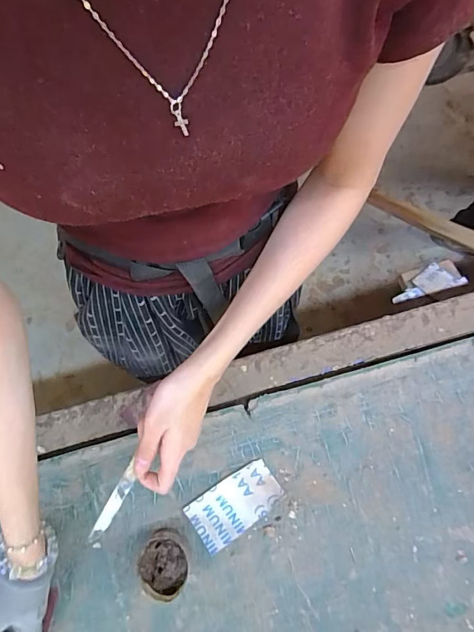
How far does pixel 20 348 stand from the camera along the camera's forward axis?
34.2 cm

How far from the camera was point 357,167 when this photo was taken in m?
0.325

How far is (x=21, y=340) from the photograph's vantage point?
342mm

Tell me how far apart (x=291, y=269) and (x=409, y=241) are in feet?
4.062

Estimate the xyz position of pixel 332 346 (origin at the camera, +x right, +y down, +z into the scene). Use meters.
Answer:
(0.120, 0.038, 0.548)

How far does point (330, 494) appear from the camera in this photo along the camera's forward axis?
1.599 ft

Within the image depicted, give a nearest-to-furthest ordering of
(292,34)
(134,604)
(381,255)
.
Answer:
(292,34) → (134,604) → (381,255)

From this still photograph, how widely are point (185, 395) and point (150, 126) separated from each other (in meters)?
0.243

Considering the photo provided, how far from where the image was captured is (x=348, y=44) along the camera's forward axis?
0.179 m

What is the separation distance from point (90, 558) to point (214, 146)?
449mm

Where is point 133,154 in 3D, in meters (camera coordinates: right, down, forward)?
(-0.046, -0.072, 0.182)

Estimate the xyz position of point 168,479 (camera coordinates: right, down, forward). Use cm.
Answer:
(-6.3, 14.7, 38.2)

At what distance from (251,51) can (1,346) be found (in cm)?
27.7

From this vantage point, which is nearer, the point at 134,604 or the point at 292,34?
the point at 292,34

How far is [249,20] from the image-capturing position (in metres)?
0.154

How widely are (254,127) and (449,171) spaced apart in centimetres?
161.9

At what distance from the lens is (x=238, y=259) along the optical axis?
39.1 cm

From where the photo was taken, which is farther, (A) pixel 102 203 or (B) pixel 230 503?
(B) pixel 230 503

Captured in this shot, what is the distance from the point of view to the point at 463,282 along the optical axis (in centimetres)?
76.4

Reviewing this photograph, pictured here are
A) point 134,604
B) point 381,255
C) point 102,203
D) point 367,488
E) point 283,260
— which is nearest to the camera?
point 102,203

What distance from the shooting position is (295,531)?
47.1 cm

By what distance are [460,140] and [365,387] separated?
145.4cm

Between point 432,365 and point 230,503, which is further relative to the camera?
point 432,365
